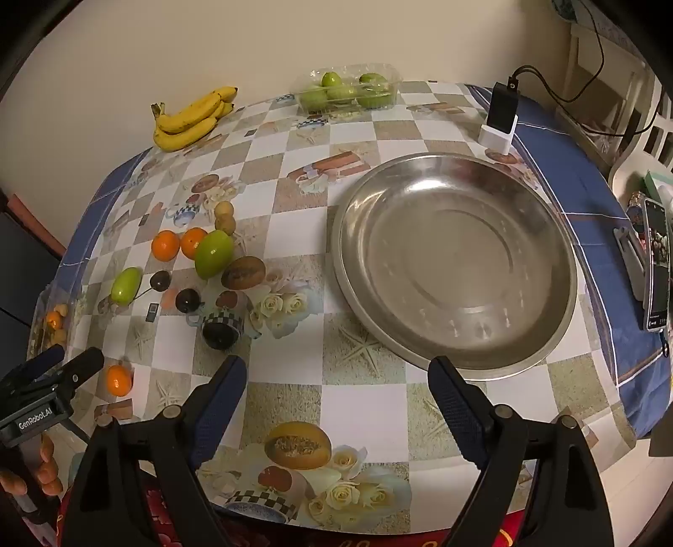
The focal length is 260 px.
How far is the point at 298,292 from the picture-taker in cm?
23.7

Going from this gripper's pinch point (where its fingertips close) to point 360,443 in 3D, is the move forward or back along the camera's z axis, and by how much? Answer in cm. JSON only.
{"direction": "forward", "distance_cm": 3.7}

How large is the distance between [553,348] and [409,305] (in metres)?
0.130

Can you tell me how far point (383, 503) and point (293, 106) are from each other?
594 mm

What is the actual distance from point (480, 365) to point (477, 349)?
0.028 metres

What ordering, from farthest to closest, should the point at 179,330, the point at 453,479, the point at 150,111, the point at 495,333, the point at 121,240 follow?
the point at 150,111, the point at 121,240, the point at 179,330, the point at 495,333, the point at 453,479

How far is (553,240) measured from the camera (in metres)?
0.188

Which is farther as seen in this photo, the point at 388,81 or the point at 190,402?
the point at 388,81

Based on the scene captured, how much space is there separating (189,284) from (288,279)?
12.6 cm

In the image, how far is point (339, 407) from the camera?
0.185 metres

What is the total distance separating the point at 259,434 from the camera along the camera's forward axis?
181 millimetres

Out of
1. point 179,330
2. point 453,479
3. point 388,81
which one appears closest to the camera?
point 453,479

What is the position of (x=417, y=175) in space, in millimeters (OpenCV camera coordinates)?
(90, -126, 255)

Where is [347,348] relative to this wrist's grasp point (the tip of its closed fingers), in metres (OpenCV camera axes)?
(0.009, 0.012, 0.078)

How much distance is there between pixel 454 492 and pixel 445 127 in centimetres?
44.4

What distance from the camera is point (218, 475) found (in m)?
0.162

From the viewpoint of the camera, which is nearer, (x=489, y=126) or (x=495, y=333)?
(x=495, y=333)

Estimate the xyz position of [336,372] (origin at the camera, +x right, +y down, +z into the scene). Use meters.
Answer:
(0.001, 0.067, 0.200)

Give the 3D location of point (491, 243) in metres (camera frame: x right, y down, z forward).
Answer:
(0.157, -0.047, 0.224)

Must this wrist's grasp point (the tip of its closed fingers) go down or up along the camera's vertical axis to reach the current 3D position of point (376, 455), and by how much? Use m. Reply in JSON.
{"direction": "down", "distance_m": 0.083}

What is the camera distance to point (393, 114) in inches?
13.57

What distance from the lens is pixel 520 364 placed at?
0.144 m

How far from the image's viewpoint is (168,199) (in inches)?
13.89

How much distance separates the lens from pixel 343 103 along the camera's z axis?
0.354 m

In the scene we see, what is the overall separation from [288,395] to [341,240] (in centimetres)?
13.7

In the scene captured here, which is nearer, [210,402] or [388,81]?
[210,402]

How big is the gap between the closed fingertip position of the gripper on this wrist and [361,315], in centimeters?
6.0
